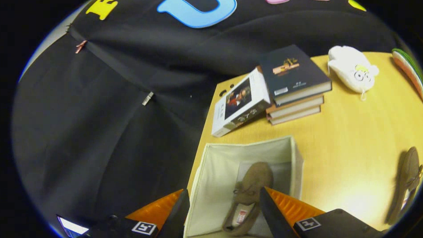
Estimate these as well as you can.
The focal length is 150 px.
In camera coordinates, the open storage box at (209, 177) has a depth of 13 in.
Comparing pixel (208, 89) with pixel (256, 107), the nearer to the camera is pixel (256, 107).
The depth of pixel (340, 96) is 12 in.
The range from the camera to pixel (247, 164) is 16 in.
